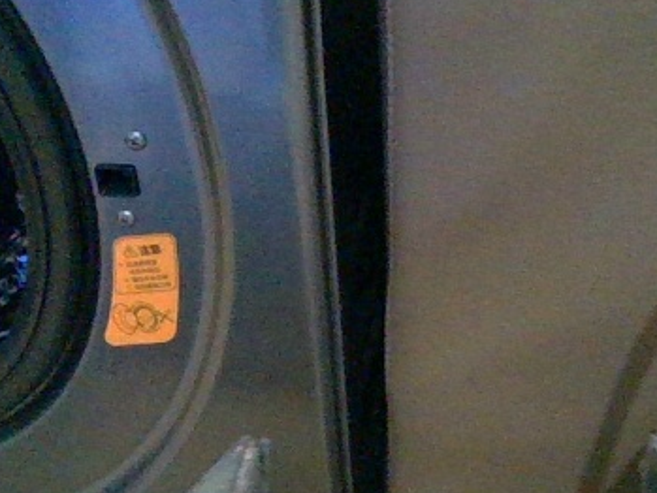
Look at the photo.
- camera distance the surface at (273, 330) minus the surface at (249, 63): 5.3 cm.
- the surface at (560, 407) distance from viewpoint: 36.7 cm.
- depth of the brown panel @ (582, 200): 32.0 cm.
